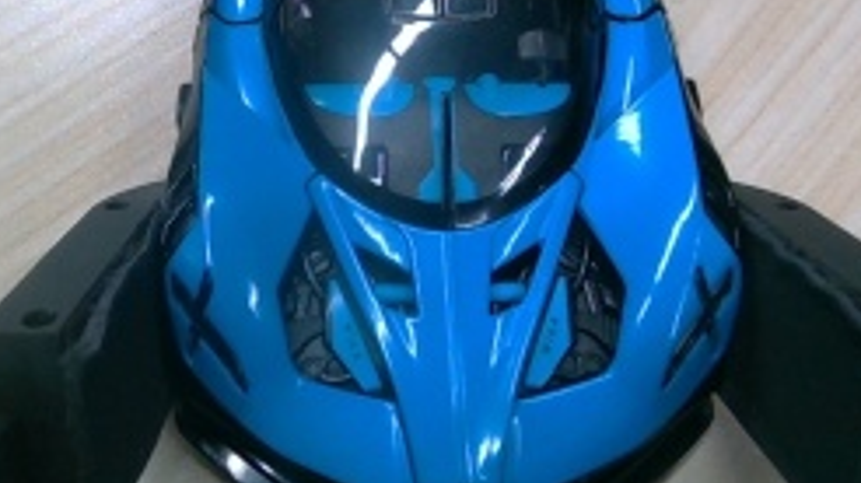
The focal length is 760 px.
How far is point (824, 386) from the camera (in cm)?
6.8
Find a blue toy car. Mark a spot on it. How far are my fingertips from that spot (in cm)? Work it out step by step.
Where the fingertips would meet: pixel (429, 233), depth: about 11.4 cm
Blue toy car: pixel (449, 239), depth: about 7.8 cm
Ahead = object depth - fingertip depth = 7.8 - 11.4 = -3.6 cm
Right of the fingertips: about -0.1 cm
Down from the fingertips: about -0.2 cm
Straight-line distance = sqrt(ahead^2 + right^2 + down^2) = sqrt((-3.6)^2 + (-0.1)^2 + (-0.2)^2) = 3.6 cm
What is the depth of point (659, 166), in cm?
8.1
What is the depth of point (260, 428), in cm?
7.4
